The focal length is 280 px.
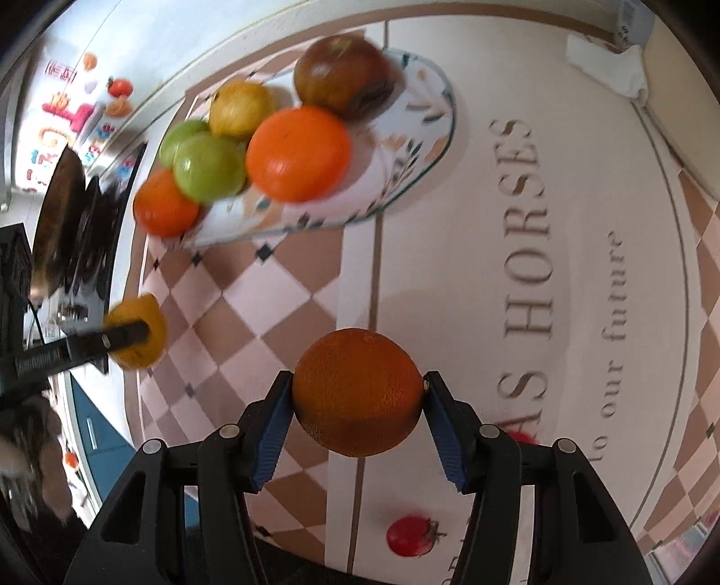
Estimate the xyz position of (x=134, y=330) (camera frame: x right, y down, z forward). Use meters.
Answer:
(-0.169, 0.018, 0.160)

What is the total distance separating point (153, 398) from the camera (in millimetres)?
243

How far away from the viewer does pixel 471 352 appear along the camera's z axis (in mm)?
141

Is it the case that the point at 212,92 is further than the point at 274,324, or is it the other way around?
the point at 212,92

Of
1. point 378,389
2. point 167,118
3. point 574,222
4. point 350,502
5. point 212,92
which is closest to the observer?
point 378,389

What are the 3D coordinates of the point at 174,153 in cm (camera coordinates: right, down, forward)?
(-16.0, -13.4, 17.7)

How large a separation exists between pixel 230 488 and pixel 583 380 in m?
0.172

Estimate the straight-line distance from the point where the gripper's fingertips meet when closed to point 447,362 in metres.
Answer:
0.052

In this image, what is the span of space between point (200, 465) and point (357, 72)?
192mm

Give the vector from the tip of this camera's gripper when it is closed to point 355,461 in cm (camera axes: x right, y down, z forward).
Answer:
(-0.3, 6.4, 2.9)

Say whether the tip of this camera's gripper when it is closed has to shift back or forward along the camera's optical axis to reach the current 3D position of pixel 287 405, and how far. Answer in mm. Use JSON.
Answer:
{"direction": "back", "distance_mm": 26}

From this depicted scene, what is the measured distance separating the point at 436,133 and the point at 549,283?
0.105m

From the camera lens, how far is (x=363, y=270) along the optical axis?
0.166 metres

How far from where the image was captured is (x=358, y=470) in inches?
6.20

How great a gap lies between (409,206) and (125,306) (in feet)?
0.748

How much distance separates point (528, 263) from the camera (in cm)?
13.2

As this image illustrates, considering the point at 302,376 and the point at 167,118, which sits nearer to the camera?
the point at 302,376

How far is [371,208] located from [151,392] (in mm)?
307

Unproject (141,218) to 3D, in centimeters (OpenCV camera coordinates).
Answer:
(-18.0, -7.3, 17.1)

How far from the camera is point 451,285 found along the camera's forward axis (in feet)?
0.484

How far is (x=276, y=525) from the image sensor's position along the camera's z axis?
0.176 metres

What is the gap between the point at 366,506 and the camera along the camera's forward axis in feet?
0.501

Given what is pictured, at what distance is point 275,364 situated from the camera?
183 mm

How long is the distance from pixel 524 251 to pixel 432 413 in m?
0.103

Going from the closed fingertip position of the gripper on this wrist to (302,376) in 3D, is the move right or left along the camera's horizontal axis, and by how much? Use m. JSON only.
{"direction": "left", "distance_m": 0.022}

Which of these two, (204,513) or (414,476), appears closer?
(204,513)

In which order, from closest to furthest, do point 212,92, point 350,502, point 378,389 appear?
point 378,389, point 350,502, point 212,92
